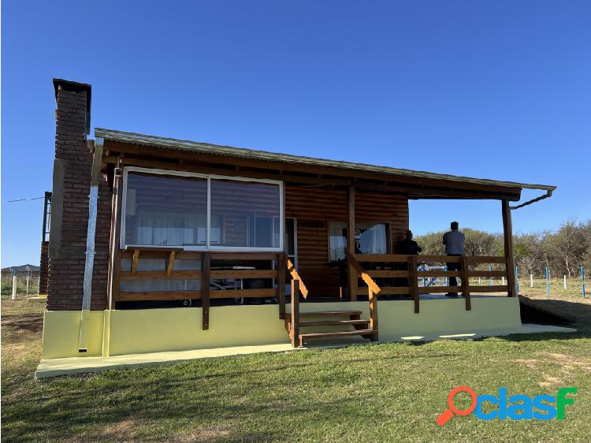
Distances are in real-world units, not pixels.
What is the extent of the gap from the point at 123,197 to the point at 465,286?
6955mm

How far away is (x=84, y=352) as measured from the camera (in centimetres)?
594

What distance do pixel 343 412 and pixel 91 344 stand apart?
13.7 feet

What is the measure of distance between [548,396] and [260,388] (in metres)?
2.96

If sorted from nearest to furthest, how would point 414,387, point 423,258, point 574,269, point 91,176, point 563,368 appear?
point 414,387
point 563,368
point 91,176
point 423,258
point 574,269

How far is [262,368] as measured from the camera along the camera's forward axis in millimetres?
5156

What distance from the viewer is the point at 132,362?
17.7 feet

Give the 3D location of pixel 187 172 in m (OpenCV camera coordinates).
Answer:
(-1.79, -0.82, 6.79)

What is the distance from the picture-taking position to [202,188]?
22.8 ft

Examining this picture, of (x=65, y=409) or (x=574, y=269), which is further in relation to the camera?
(x=574, y=269)

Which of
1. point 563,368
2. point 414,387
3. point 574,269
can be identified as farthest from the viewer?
point 574,269

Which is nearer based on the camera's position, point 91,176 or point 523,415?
point 523,415

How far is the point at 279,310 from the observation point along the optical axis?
23.1ft

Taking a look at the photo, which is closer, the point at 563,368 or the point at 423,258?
the point at 563,368

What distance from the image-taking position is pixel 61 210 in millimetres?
6297

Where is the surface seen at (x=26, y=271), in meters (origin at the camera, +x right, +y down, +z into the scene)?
(-17.60, 3.27, 26.73)

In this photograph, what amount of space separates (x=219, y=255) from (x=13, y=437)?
387 cm

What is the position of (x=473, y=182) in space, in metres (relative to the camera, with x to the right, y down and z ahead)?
(3.84, -0.84, 8.84)

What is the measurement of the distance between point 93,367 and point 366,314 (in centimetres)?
471

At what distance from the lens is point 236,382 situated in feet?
15.1

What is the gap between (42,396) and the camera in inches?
168

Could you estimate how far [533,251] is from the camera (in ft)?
99.2

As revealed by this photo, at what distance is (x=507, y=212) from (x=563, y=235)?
946 inches
